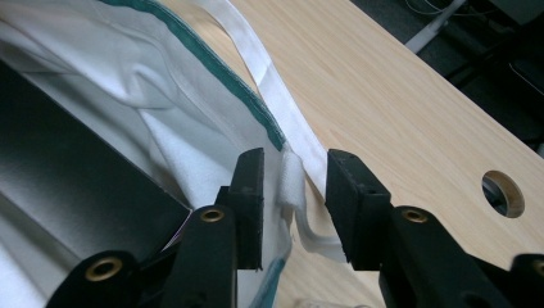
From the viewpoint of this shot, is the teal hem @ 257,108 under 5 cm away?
no
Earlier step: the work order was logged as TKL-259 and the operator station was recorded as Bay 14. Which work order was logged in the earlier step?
TKL-259
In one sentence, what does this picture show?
A black gripper is positioned around the edge of a white cloth item with teal trim and a white strap, which holds a dark flat-sided object and lies on a light wood-grain table.
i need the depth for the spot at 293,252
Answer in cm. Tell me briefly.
Around 20.9 cm.
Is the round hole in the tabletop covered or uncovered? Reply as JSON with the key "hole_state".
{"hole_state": "uncovered"}
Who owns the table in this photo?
Can't tell from the photo.
